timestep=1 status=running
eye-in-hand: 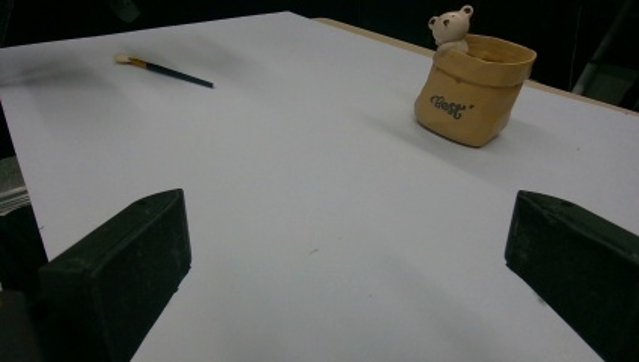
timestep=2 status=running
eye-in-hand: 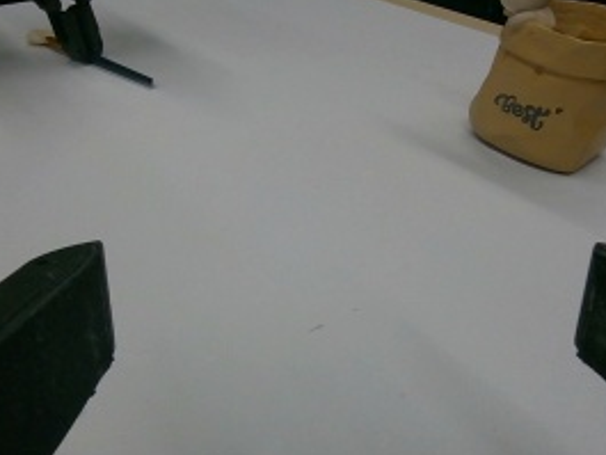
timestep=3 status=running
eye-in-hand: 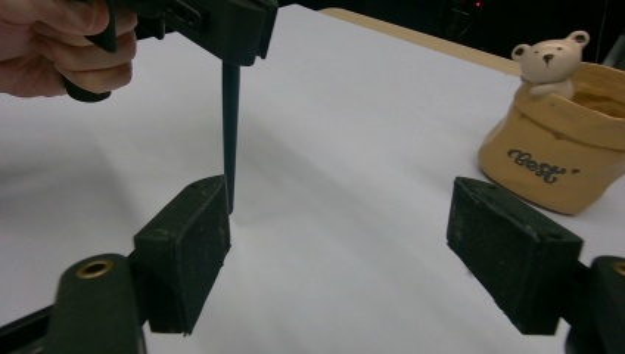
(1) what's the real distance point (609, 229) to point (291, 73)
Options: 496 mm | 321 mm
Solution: 321 mm
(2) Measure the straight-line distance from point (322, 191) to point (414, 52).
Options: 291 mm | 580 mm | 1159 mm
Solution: 291 mm
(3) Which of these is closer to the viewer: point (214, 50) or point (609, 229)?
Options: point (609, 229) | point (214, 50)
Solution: point (214, 50)
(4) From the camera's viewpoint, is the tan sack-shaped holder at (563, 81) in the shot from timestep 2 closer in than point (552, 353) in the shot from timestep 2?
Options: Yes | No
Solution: No
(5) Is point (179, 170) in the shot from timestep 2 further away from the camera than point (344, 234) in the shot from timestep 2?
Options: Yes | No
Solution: Yes
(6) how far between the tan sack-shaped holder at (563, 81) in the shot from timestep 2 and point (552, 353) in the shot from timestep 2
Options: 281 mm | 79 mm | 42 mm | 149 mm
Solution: 149 mm
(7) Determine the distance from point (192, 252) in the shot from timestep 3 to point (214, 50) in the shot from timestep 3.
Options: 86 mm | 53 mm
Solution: 86 mm
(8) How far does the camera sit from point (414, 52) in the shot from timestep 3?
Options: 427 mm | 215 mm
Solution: 427 mm
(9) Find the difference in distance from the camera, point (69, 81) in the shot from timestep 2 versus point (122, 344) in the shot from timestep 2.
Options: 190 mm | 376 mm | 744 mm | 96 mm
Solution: 190 mm
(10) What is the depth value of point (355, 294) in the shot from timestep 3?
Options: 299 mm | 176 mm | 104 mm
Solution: 176 mm
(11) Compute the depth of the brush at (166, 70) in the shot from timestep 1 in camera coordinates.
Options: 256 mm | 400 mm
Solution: 400 mm
